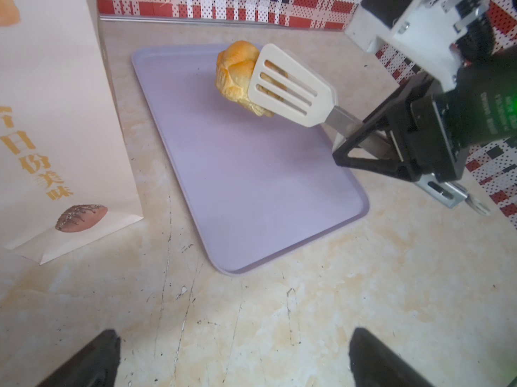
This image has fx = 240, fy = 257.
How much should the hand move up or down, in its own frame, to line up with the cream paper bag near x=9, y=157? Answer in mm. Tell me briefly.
Move the gripper 51mm up.
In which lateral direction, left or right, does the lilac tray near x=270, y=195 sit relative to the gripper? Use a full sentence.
Relative to the gripper, the lilac tray near x=270, y=195 is on the right.
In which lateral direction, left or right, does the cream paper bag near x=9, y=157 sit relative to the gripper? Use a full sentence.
Relative to the gripper, the cream paper bag near x=9, y=157 is on the left.
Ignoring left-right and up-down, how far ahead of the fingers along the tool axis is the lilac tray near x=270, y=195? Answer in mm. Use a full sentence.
The remaining forward travel before the fingers are even with the lilac tray near x=270, y=195 is 247mm.
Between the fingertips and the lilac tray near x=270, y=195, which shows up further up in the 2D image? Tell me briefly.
In the 2D image, the lilac tray near x=270, y=195 appears further up.
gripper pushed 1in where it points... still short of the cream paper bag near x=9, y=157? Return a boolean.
true
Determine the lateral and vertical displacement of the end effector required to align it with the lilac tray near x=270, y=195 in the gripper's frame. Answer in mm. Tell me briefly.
It's 54mm right and 49mm down.
